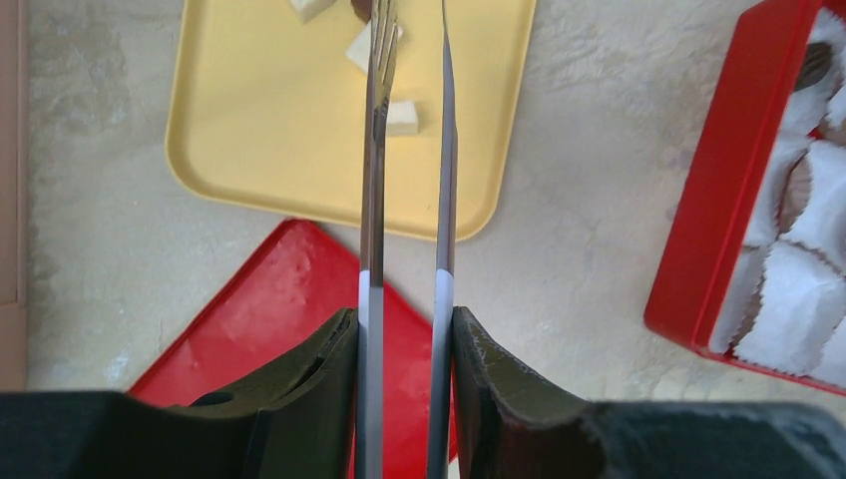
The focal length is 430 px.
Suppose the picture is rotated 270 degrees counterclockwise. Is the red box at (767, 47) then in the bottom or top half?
bottom
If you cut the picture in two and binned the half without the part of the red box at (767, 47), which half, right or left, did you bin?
left
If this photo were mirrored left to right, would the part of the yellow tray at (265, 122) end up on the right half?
yes
